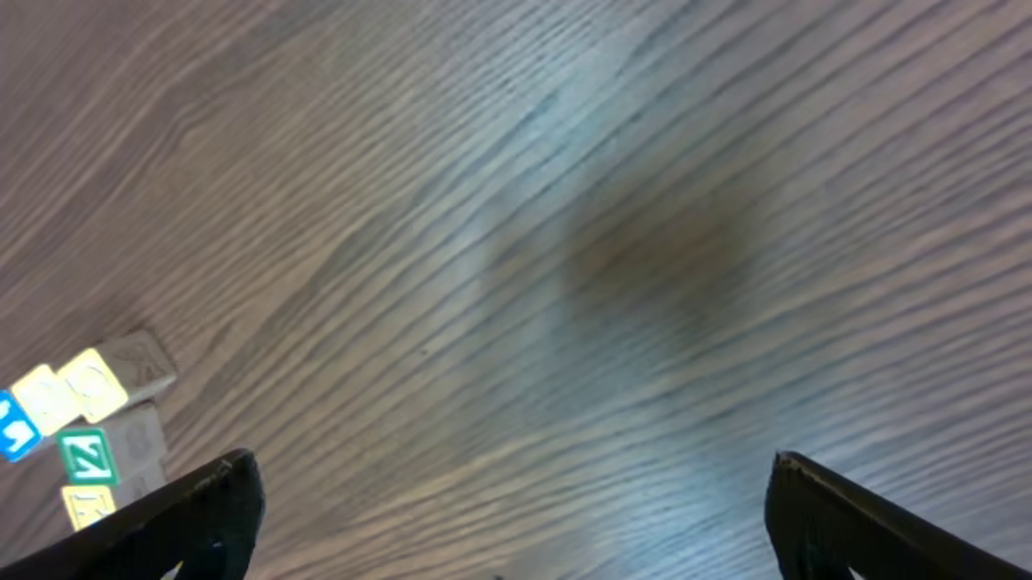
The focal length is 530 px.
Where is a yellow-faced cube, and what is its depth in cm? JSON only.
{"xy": [44, 395], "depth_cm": 25.3}
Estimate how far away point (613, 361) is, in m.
0.226
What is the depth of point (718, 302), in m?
0.213
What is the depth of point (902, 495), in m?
0.215
